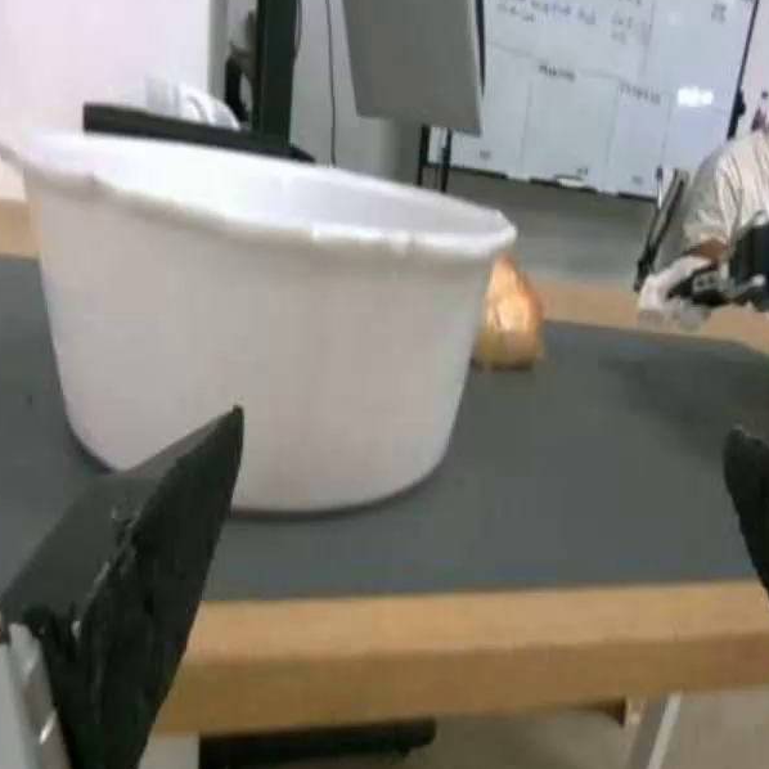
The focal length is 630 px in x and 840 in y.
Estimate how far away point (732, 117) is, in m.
3.176
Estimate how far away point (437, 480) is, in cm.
32.4
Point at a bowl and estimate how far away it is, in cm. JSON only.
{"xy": [255, 319], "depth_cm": 22.9}
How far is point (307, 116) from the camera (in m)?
2.741
